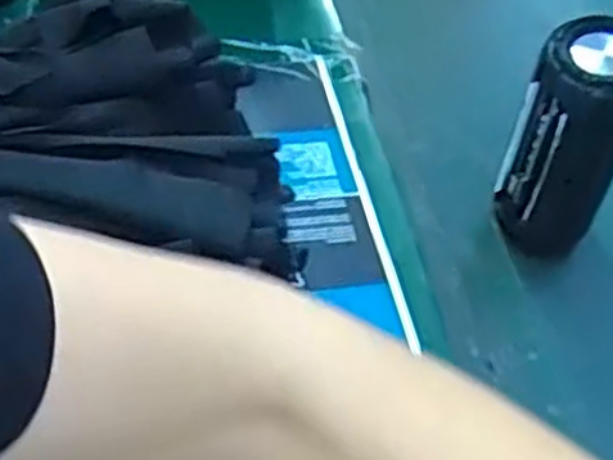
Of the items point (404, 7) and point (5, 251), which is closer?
point (5, 251)

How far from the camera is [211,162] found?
0.469 m

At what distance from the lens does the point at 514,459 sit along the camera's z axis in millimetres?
278

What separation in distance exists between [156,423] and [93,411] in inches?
0.80

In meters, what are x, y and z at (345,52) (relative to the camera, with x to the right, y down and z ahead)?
(0.028, -0.128, 0.651)

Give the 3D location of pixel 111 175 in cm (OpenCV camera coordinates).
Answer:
(-9.8, -2.8, 45.6)

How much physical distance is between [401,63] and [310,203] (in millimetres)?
209

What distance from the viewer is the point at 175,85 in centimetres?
49.1

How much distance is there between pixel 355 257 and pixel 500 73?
0.927ft

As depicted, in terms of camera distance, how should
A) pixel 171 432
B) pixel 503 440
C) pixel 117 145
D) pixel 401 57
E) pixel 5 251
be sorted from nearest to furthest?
pixel 5 251 → pixel 171 432 → pixel 503 440 → pixel 117 145 → pixel 401 57

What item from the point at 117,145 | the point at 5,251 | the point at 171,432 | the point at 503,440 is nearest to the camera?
the point at 5,251

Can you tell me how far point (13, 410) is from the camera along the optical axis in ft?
0.729

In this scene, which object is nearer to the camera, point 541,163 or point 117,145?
point 117,145

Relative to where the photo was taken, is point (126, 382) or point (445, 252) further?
point (445, 252)

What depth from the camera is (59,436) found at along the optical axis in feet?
0.763

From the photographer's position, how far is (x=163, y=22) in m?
0.490

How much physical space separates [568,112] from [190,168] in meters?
0.202

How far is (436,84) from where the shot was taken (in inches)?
28.42

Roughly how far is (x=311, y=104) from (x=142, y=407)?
0.407 m

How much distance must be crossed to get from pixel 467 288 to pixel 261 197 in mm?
156

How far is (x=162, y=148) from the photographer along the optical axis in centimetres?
46.8

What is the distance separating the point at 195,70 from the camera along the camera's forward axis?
505 mm

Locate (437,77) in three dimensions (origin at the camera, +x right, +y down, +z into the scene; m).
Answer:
(0.105, -0.122, 0.726)
